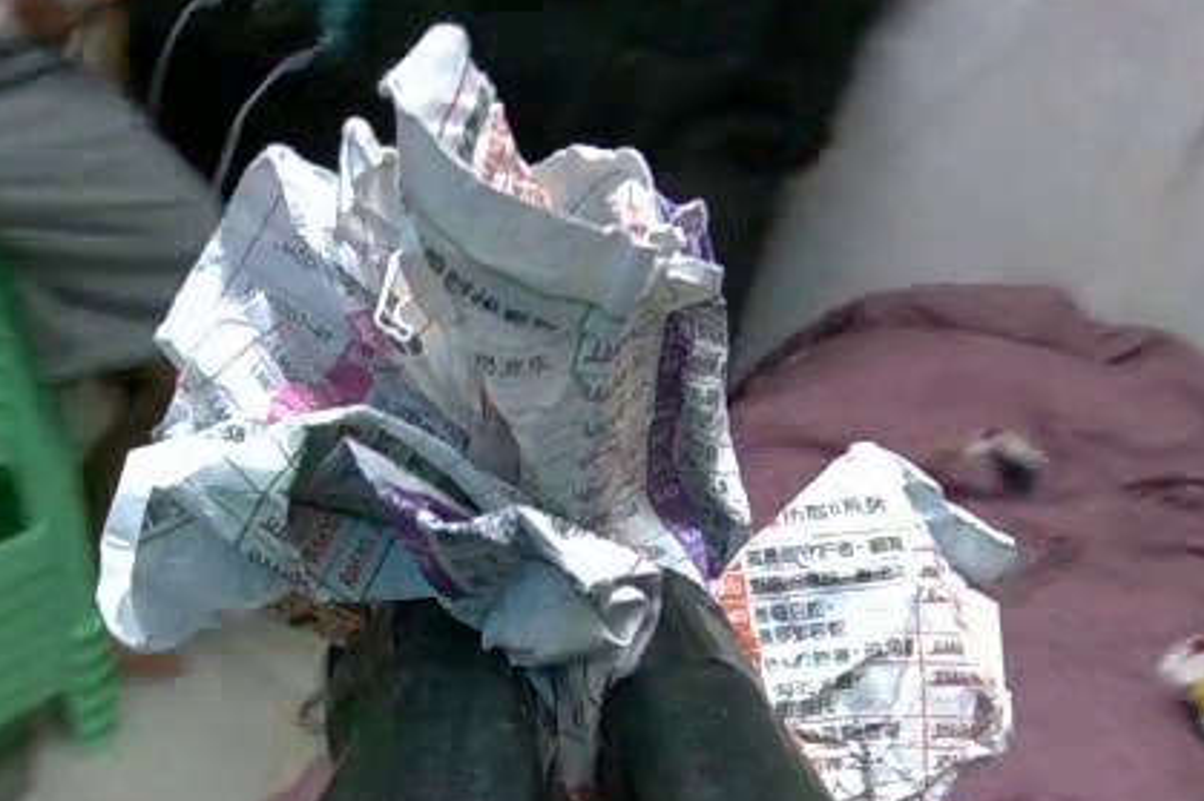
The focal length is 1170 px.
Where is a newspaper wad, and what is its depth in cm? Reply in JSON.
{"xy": [446, 348], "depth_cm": 8.4}
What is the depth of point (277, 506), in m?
0.082
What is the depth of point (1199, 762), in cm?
74.1
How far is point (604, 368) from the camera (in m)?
0.079
